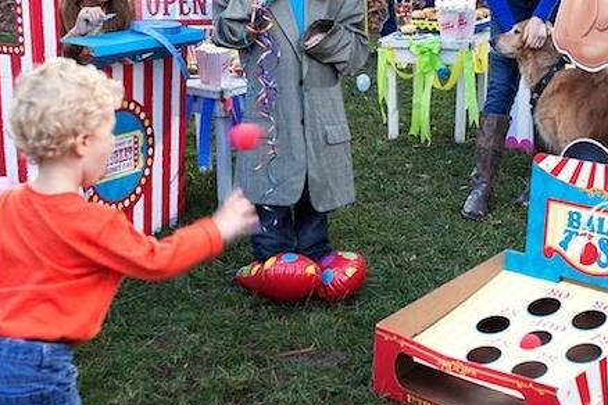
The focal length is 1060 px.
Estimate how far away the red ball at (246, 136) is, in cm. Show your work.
Edges: (229, 136), (263, 136)
True size ≈ 9.2 cm
Size in the image = 263 - 229 = 34 px
Distance from the camera = focal length * true size / size in the image = 1060 * 9.2 / 34 = 286.8 cm
